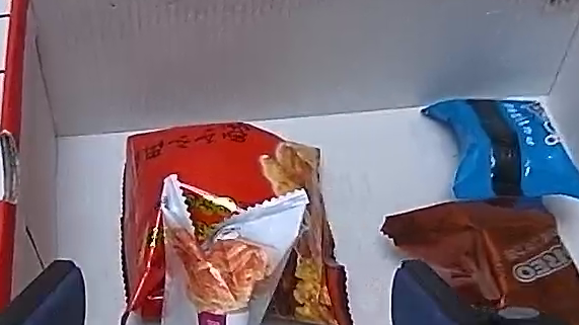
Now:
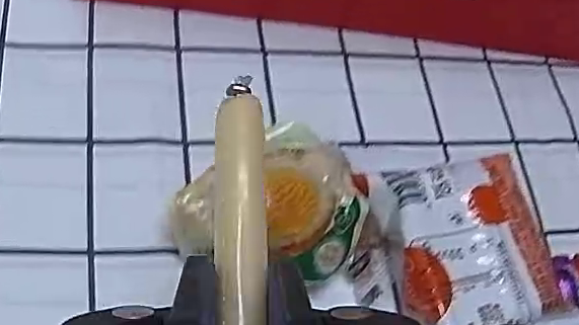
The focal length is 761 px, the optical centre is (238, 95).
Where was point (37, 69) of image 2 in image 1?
out of view
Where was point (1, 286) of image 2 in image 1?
out of view
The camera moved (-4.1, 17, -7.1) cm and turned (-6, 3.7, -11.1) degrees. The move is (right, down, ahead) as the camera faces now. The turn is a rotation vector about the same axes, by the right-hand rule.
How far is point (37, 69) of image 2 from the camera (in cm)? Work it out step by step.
Match in image 1: out of view, so can't triangulate
Depth by eye ≈ 30.8 cm
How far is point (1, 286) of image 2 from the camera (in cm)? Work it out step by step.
Match in image 1: out of view, so can't triangulate
Depth by eye ≈ 25.2 cm
